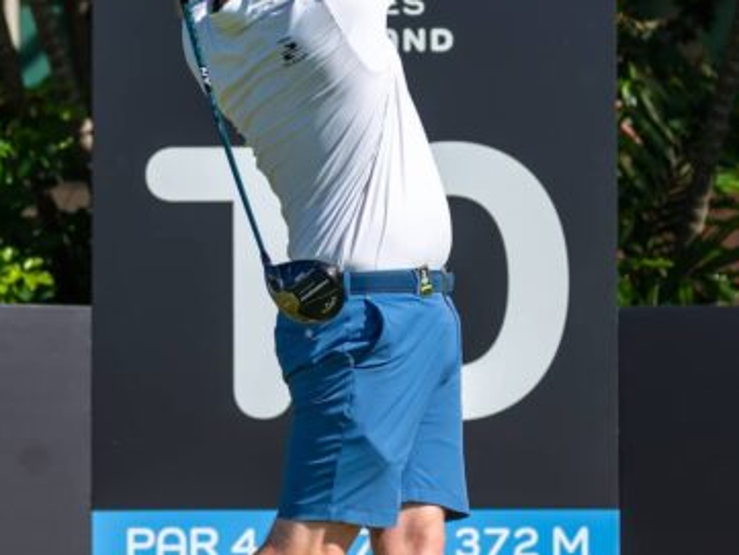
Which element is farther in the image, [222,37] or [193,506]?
[193,506]

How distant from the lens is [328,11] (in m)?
10.3

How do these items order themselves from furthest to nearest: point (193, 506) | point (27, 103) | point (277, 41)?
point (27, 103) → point (193, 506) → point (277, 41)

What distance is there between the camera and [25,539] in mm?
14822

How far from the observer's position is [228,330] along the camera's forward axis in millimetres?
14440

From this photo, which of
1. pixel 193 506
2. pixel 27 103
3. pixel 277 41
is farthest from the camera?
pixel 27 103

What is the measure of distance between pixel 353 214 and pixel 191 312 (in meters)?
3.89

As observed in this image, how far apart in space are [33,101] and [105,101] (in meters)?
5.90

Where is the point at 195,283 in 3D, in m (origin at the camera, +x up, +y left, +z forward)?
(-0.02, 0.44, 14.46)

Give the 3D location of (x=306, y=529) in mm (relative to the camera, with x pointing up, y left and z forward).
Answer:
(-466, 117, 10475)

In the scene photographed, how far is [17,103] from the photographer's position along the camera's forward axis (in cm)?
2076

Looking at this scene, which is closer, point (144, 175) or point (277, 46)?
point (277, 46)

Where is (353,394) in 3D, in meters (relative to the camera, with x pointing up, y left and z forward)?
(-0.21, 0.03, 10.42)

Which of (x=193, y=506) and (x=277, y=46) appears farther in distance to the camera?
(x=193, y=506)

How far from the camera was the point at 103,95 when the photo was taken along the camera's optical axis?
47.8 ft

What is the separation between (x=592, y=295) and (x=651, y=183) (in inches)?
290

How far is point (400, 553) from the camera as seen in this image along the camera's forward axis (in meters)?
10.7

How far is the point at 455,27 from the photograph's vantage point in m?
14.6

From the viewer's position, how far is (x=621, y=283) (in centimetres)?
2063

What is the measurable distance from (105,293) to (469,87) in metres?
1.09

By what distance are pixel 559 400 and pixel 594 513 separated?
32 centimetres

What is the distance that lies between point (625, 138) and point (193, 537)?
7.57m

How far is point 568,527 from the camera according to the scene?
14626 millimetres
